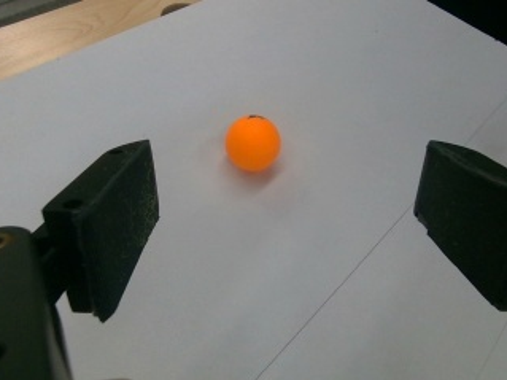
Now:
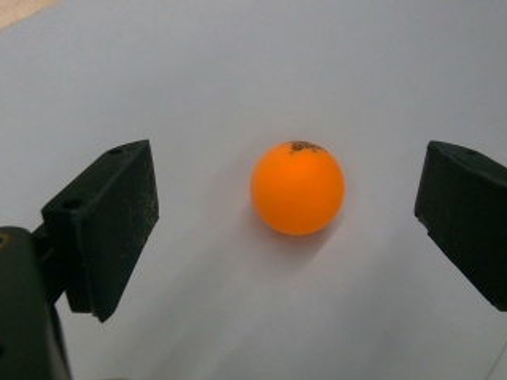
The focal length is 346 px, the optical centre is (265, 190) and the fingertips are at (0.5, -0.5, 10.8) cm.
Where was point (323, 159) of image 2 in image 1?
[267, 125]
